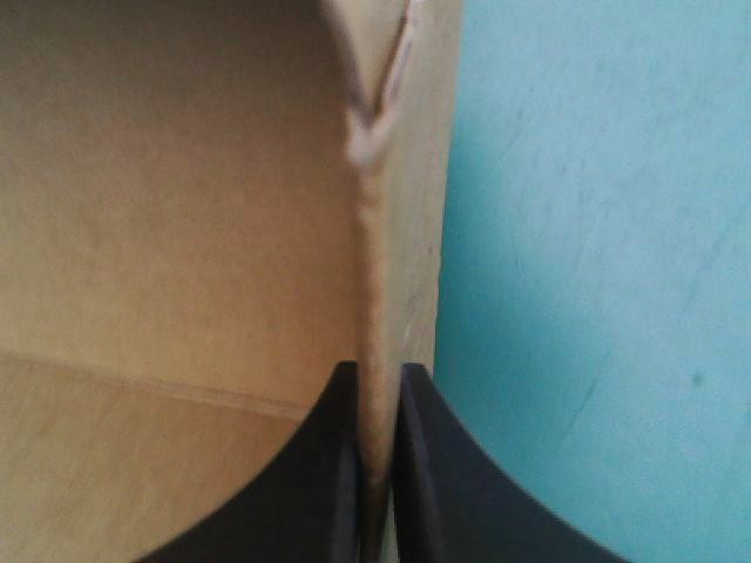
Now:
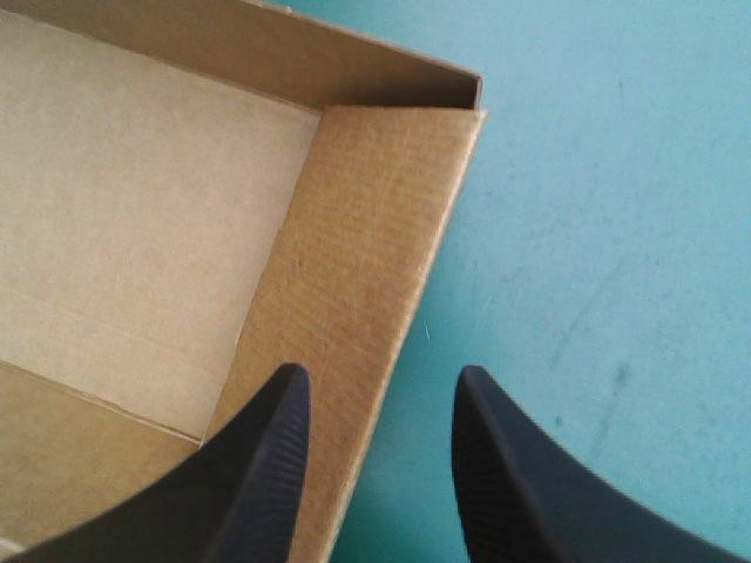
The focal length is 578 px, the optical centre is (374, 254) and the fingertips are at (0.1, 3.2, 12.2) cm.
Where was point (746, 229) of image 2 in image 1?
out of view
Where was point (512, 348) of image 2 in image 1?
[633, 279]
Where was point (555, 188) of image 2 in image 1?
[691, 52]
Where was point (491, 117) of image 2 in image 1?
out of view
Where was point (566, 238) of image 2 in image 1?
[706, 125]
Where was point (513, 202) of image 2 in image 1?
[633, 77]
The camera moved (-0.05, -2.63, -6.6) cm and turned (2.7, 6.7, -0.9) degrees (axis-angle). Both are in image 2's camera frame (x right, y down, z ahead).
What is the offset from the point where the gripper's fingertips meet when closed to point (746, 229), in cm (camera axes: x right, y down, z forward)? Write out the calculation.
Match in image 1: out of view, so can't triangulate
Depth ≈ 27.8 cm
Right of the camera ≈ 17.7 cm
Down from the camera ≈ -1.2 cm
Offset = (right, down, depth) − fingertips = (17.7, -1.2, 27.8) − (0.1, 3.2, 12.2) = (17.6, -4.4, 15.6) cm
Between the fingers? no
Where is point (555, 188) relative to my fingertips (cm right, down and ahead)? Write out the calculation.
Match in image 1: (691, 52)
Lens distortion: small
Corrected for the turn = (691, 52) rotated by (-2.7, -6.7, 0.9) degrees = (607, 96)
Parallax in y = 96 − 188 = -92 px
Pixels from centre = 96 − 254 = -158 px
Depth = (focal length × move down − pixels from centre × move ahead) / parallax = (578 × (-2.63) − (-158) × (-6.6)) / (-92) = (-1520.14 − 1042.8) / (-92) = -2562.94 / (-92) = 27.9 cm
Right of the camera = (x − centre x) × depth / focal length = (555 − 374) × 27.9 / 578 = 8.7 cm
Down from the camera = (y − centre y) × depth / focal length = (188 − 254) × 27.9 / 578 = -3.2 cm
Offset = (right, down, depth) − fingertips = (8.7, -3.2, 27.9) − (0.1, 3.2, 12.2) = (8.6, -6.4, 15.7) cm
Between the fingers? no
